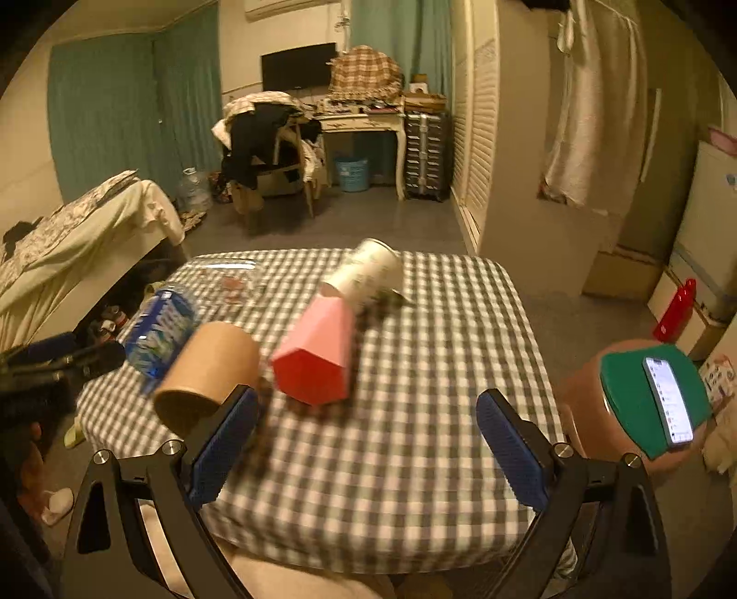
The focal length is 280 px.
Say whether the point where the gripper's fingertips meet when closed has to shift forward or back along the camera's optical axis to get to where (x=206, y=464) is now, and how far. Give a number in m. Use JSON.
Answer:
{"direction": "back", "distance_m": 0.066}

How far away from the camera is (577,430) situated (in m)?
0.301

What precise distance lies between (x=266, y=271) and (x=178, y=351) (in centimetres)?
19.5

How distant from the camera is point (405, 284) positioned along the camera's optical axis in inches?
14.85

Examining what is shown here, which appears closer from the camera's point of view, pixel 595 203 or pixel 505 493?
pixel 505 493

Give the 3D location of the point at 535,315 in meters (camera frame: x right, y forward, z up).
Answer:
(0.723, 1.082, -0.025)

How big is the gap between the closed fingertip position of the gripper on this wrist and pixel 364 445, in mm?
109

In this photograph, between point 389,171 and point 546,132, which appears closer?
point 546,132

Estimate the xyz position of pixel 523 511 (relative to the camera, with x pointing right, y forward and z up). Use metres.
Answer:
(0.117, 0.150, -0.153)

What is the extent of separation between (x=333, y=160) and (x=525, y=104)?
1.852 m

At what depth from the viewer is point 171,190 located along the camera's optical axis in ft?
8.893

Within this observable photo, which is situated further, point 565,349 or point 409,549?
point 565,349

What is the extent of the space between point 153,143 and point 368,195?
270.2 cm

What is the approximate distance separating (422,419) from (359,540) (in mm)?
115

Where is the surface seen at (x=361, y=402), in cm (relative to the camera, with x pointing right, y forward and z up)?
(-0.6, 24.2, -8.2)

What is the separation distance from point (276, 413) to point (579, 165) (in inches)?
46.88

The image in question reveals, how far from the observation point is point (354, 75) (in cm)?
173.5

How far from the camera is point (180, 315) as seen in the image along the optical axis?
0.922ft

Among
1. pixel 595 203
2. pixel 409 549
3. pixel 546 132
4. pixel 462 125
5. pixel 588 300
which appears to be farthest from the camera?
pixel 462 125

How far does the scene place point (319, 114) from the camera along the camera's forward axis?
6.150 feet

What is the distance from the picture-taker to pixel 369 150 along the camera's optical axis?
219.5 cm

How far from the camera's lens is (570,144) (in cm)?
72.5

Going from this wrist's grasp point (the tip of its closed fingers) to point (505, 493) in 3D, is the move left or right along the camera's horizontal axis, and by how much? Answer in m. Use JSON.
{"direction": "right", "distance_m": 0.104}

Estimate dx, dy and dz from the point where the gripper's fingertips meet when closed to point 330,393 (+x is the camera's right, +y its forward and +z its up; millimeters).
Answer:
(-33, 99, -34)

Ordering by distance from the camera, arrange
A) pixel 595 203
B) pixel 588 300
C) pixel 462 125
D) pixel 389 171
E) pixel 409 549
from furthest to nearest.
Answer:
pixel 389 171, pixel 462 125, pixel 588 300, pixel 595 203, pixel 409 549

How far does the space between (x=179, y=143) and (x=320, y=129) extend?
2.260 m

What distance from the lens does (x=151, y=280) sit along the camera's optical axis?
1337 mm
